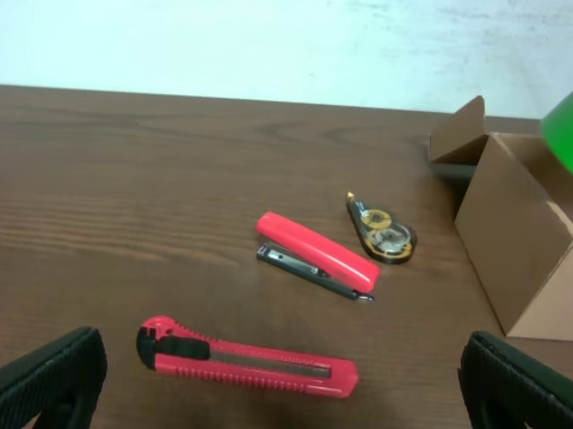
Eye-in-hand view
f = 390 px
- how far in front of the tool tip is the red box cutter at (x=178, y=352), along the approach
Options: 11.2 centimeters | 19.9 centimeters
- 11.2 centimeters
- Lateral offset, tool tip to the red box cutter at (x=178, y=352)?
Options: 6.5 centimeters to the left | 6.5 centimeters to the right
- 6.5 centimeters to the left
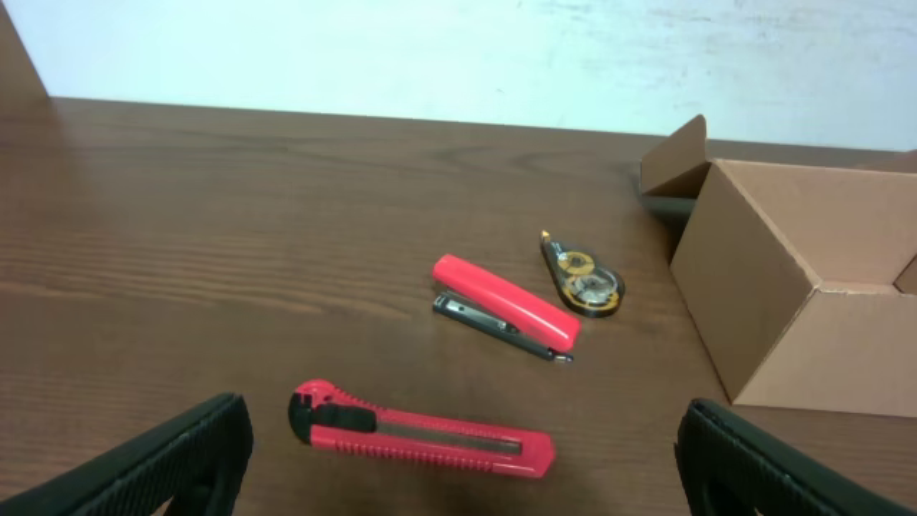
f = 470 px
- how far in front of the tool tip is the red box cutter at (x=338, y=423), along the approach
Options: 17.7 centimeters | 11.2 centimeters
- 11.2 centimeters
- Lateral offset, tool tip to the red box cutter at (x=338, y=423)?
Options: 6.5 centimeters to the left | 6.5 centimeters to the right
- 6.5 centimeters to the left
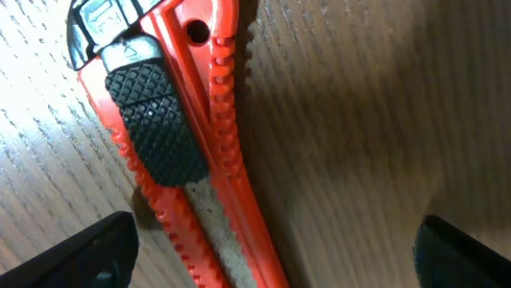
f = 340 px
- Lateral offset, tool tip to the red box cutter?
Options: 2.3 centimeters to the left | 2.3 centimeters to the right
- 2.3 centimeters to the left
